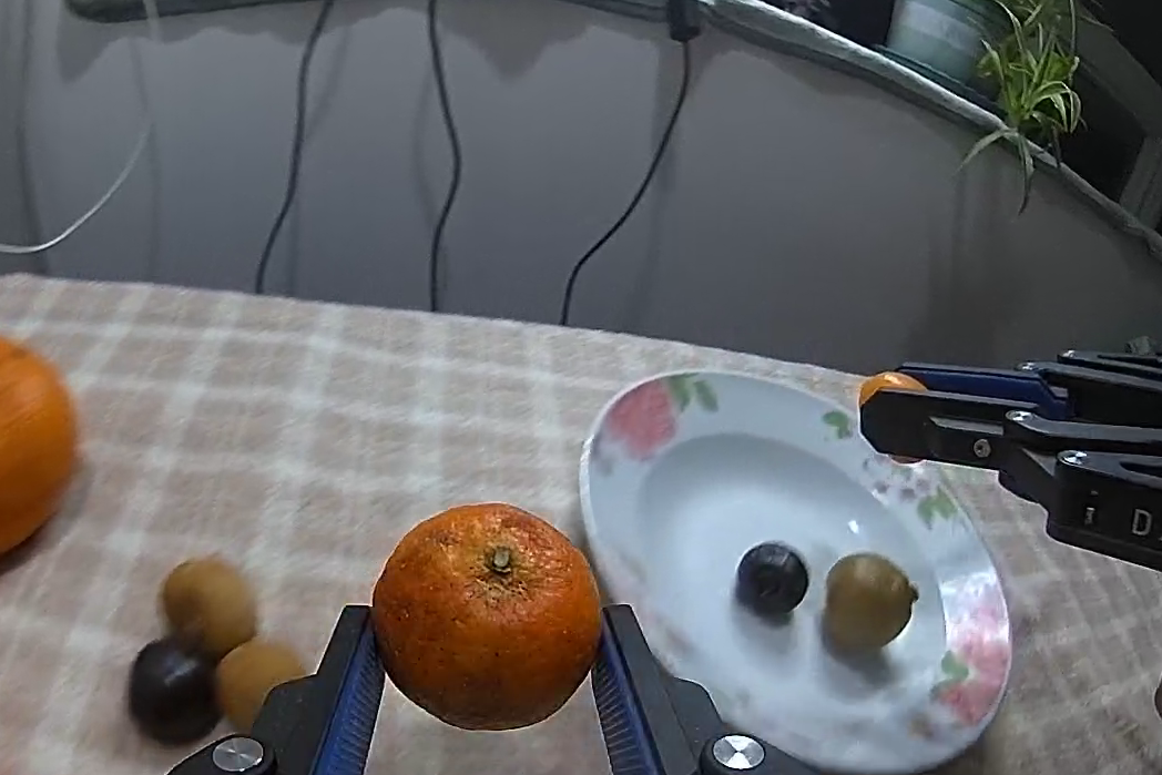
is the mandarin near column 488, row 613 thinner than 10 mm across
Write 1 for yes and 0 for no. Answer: 0
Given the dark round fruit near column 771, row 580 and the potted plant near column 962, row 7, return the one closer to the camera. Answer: the dark round fruit
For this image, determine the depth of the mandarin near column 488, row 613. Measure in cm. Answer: approximately 9.8 cm
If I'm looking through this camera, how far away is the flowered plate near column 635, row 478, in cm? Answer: approximately 22.9 cm
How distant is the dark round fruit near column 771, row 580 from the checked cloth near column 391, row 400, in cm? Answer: approximately 15.8 cm
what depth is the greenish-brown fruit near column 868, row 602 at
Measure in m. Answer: approximately 0.194 m
